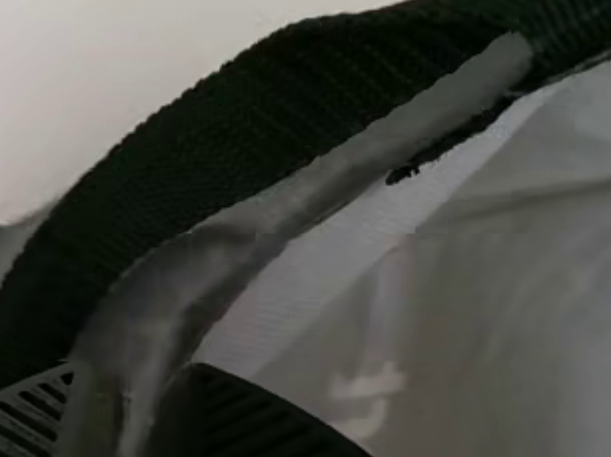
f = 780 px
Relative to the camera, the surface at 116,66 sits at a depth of 42.8 cm.
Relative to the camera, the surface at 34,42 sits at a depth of 39.9 cm.
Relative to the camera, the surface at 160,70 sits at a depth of 43.9 cm.
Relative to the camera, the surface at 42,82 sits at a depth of 41.7 cm.
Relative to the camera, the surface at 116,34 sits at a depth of 41.4 cm.
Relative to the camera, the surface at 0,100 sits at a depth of 41.6 cm.
